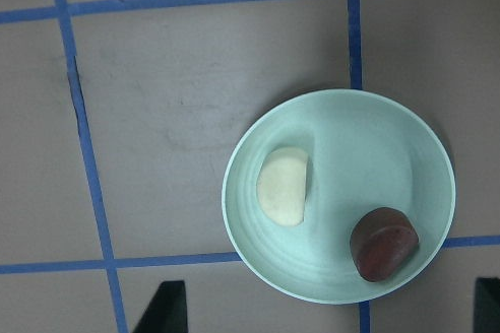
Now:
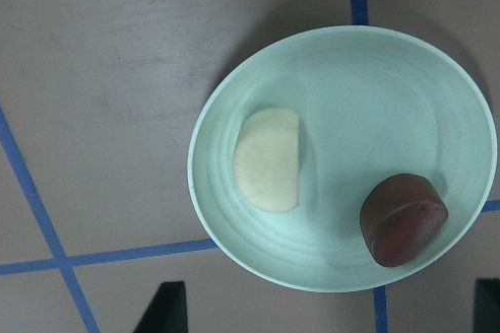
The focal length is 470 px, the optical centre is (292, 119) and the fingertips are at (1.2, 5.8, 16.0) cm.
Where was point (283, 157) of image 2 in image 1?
[295, 180]
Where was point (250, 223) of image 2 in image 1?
[264, 240]
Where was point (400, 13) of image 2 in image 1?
[386, 86]
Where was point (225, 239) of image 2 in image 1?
[244, 249]
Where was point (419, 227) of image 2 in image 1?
[395, 247]
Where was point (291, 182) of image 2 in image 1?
[299, 201]
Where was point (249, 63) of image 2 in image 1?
[275, 111]
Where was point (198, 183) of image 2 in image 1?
[229, 201]
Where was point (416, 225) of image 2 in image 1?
[392, 245]
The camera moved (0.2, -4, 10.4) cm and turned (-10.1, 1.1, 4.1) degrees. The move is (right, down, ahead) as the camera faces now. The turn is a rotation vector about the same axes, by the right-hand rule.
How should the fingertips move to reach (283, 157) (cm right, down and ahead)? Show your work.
Same point in image 1: (295, 180)
Lens distortion: small
With the camera's turn undone = (295, 180) rotated by (10.1, -1.1, -4.1) degrees = (287, 97)
Parallax in y = 97 - 157 = -60 px
Pixels from centre = 97 - 119 = -22 px
Depth = (focal length * move down - pixels from centre * move ahead) / parallax = (470 * (-4) - (-22) * 10.4) / (-60) = (-1880 - (-228.8)) / (-60) = -1651.2 / (-60) = 27.5 cm
Right of the camera = (x - centre x) * depth / focal length = (283 - 292) * 27.5 / 470 = -0.5 cm
Down from the camera = (y - centre y) * depth / focal length = (157 - 119) * 27.5 / 470 = 2.2 cm
From the fingertips = (right, down, depth) - fingertips = (-0.5, 2.2, 27.5) - (1.2, 5.8, 16.0) = (-1.7, -3.6, 11.5) cm
Would closing now pinch that exact spot? no
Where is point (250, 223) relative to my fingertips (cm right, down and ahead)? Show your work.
Same point in image 1: (264, 240)
Lens distortion: small
With the camera's turn undone = (264, 240) rotated by (10.1, -1.1, -4.1) degrees = (261, 157)
Parallax in y = 157 - 223 = -66 px
Pixels from centre = 157 - 119 = 38 px
Depth = (focal length * move down - pixels from centre * move ahead) / parallax = (470 * (-4) - 38 * 10.4) / (-66) = (-1880 - 395.2) / (-66) = -2275.2 / (-66) = 34.5 cm
Right of the camera = (x - centre x) * depth / focal length = (250 - 292) * 34.5 / 470 = -3.1 cm
Down from the camera = (y - centre y) * depth / focal length = (223 - 119) * 34.5 / 470 = 7.6 cm
From the fingertips = (right, down, depth) - fingertips = (-3.1, 7.6, 34.5) - (1.2, 5.8, 16.0) = (-4.3, 1.8, 18.5) cm
Would closing now pinch that exact spot? no
